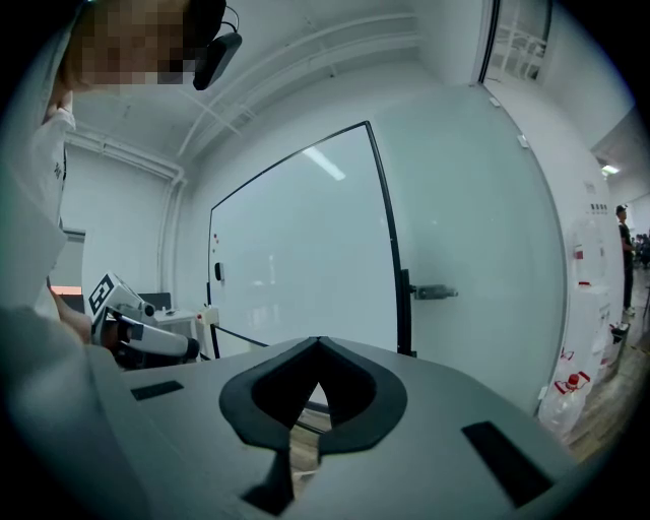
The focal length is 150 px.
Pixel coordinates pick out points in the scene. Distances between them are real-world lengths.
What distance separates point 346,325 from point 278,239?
0.503 meters

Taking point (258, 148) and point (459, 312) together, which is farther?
point (258, 148)

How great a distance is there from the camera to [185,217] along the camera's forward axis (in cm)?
196.9

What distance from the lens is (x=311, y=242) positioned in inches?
26.02

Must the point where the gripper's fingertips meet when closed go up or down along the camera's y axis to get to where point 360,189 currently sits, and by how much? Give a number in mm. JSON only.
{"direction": "up", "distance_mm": 295}

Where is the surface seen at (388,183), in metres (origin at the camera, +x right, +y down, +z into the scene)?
(0.401, -0.474, 0.861)

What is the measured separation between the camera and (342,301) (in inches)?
21.28

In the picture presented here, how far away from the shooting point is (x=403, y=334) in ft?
1.325

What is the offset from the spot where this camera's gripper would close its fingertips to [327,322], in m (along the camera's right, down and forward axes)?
(0.021, 0.200, 0.481)

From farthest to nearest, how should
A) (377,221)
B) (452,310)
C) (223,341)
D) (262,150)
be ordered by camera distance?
(262,150)
(223,341)
(452,310)
(377,221)

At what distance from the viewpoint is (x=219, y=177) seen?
1.720 m

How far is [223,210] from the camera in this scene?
96.1cm

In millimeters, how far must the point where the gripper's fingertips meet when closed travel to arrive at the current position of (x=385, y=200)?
464

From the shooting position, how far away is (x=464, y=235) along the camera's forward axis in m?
0.631

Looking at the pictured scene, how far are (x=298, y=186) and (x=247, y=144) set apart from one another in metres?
1.662

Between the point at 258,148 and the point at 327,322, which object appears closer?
the point at 327,322

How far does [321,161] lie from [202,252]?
1898mm

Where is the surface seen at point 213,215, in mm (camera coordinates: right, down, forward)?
(-850, -335, 1015)

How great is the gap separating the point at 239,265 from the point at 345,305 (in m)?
0.676

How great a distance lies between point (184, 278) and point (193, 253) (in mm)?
472

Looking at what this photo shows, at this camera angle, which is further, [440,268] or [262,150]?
[262,150]

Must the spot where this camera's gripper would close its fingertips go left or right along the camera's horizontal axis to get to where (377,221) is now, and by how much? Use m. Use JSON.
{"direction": "right", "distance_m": 0.176}

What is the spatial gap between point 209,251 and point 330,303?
1.011m

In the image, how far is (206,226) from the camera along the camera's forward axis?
168.2cm

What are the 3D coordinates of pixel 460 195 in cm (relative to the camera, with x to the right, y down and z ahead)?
(73.7, -34.5, 63.3)

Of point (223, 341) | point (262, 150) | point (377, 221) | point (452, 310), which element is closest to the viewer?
point (377, 221)

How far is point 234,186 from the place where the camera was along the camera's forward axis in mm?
1532
